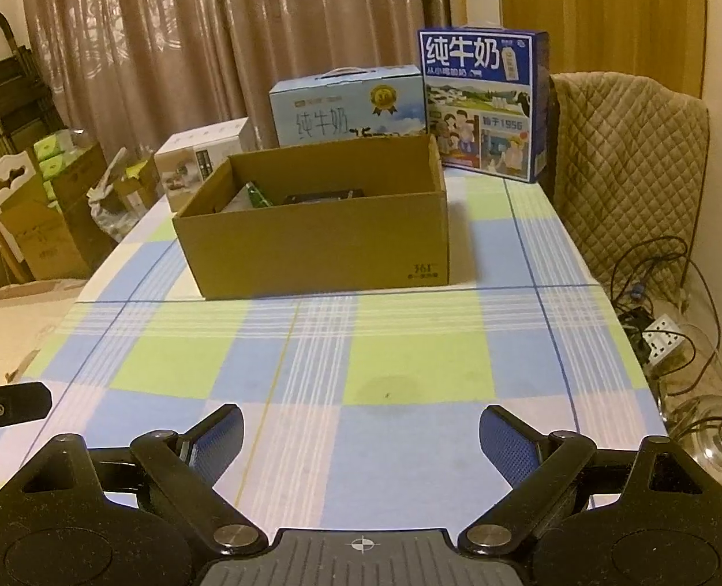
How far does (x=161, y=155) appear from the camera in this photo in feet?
2.472

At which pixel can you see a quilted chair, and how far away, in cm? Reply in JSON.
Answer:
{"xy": [629, 163], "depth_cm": 76.7}

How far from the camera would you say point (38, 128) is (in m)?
1.551

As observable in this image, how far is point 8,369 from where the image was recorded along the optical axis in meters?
0.928

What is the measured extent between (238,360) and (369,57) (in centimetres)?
140.7

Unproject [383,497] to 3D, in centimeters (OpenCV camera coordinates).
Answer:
(1.8, 16.7, 32.6)

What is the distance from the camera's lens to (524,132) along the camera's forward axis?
68.9 centimetres

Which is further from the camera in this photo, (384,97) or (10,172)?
(10,172)

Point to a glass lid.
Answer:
(720, 444)

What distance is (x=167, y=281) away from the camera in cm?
63.4

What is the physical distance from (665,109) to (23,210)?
70.98 inches

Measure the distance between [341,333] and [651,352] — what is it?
24.91 inches

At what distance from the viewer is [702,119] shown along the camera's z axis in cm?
68.5

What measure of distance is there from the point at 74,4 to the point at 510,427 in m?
2.226

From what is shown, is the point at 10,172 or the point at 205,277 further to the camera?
the point at 10,172

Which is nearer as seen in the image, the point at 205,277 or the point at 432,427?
the point at 432,427

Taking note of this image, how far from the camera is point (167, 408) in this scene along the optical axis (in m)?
0.427

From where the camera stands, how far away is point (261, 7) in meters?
1.391

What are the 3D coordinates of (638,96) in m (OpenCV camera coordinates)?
(0.574, -0.414, 0.695)
